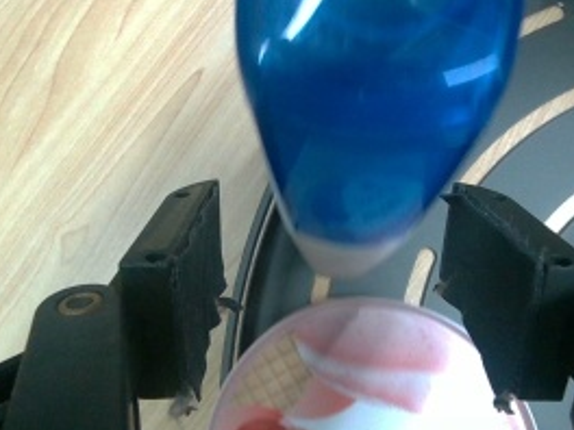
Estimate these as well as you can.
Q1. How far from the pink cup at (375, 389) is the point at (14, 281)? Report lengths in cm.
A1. Around 17.9 cm.

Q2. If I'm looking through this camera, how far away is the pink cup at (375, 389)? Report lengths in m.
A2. Around 0.136 m.

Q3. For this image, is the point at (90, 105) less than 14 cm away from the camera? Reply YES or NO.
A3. NO.

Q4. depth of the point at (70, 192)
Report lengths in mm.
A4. Around 227 mm.

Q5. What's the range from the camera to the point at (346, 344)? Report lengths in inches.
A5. Around 5.4 in.

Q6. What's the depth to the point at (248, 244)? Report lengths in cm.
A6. Around 21.4 cm.

